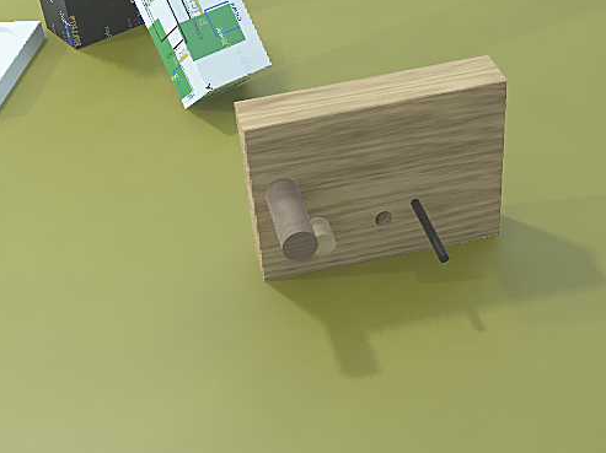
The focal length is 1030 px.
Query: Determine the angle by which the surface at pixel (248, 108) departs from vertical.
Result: 90°
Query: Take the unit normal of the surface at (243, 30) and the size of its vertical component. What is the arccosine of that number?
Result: 53°
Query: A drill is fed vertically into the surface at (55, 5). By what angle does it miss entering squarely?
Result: 90°
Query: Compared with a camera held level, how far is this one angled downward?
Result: 36°
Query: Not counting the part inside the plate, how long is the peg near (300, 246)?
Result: 4 centimeters
